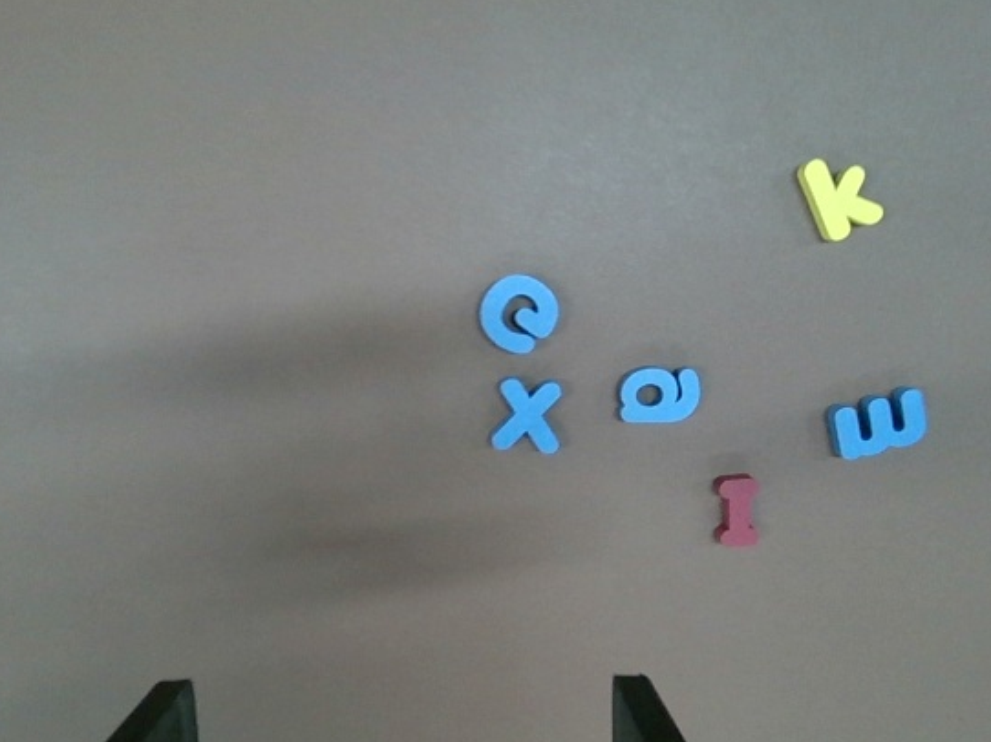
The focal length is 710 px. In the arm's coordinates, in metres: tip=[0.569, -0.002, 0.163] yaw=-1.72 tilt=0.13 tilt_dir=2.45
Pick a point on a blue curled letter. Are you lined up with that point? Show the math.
Blue curled letter: at (534, 318)
Spot straight below the gripper: (448, 481)
Error right in the image: about 0.038 m
Error up in the image: about 0.073 m
Image right, in the arm's axes = (cos(yaw), sin(yaw)) = (cos(-1.72), sin(-1.72)) = (-0.149, -0.989)
Image up, in the arm's axes = (-sin(yaw), cos(yaw)) = (0.989, -0.149)
Move = error right * image right + error up * image up = 0.038 * (-0.149, -0.989) + 0.073 * (0.989, -0.149) = (0.067, -0.048) m
Goal = tip + move = (0.569, -0.002) + (0.067, -0.048) = (0.636, -0.050) m
Length of the move = sqrt(0.067^2 + (-0.048)^2) = 0.082 m
Lined up (within 0.02 m)? 0.082 >= 0.02, so no
